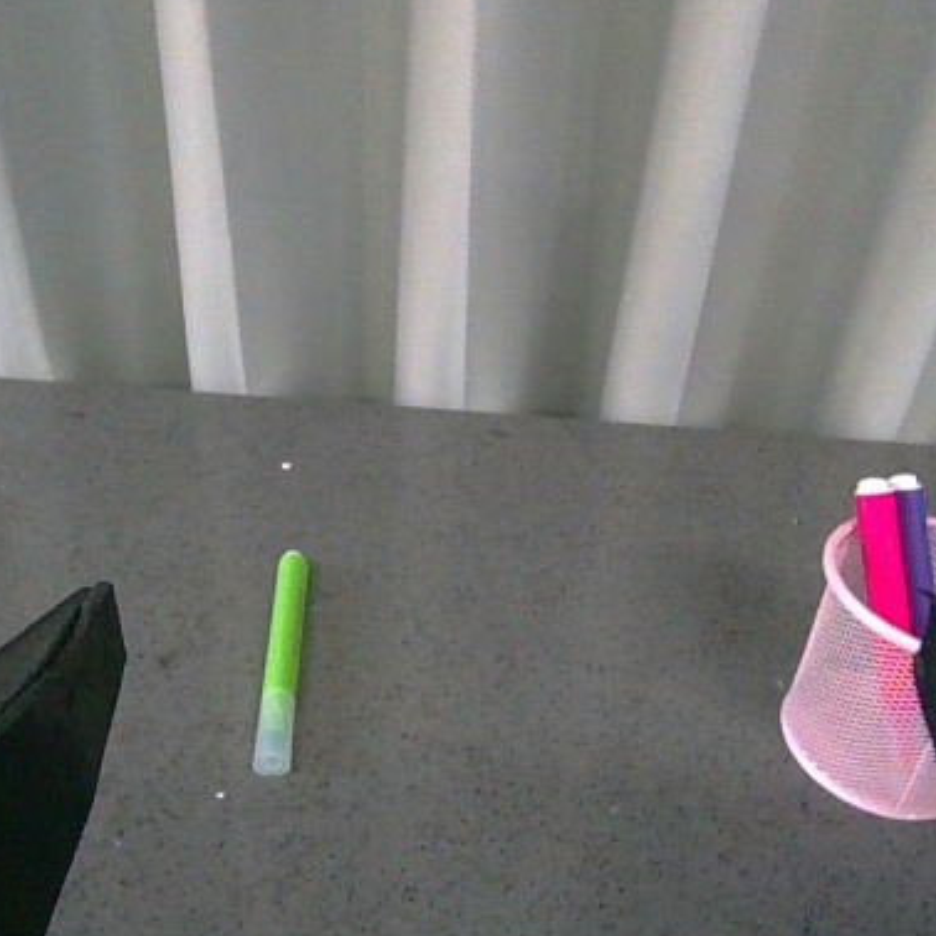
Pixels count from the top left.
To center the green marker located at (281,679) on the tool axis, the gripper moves 7 centimeters to the left and 26 centimeters down.
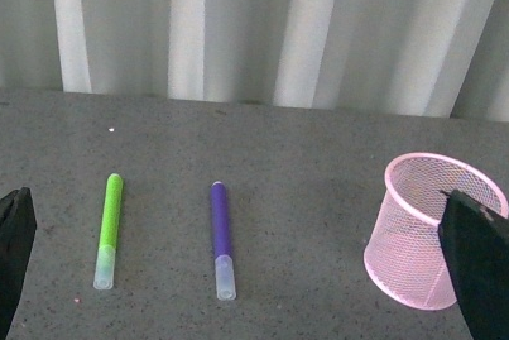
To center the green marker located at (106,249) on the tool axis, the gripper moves 8 centimeters to the left and 26 centimeters down.
